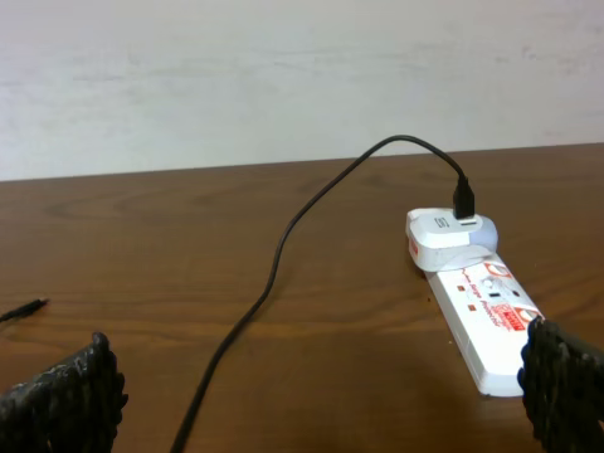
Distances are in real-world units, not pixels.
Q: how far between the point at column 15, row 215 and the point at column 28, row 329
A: Straight-line distance, the point at column 15, row 215 to the point at column 28, row 329: 24.4 cm.
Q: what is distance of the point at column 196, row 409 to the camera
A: From the lens, the point at column 196, row 409 is about 27.3 cm away.
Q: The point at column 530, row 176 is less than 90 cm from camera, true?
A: yes
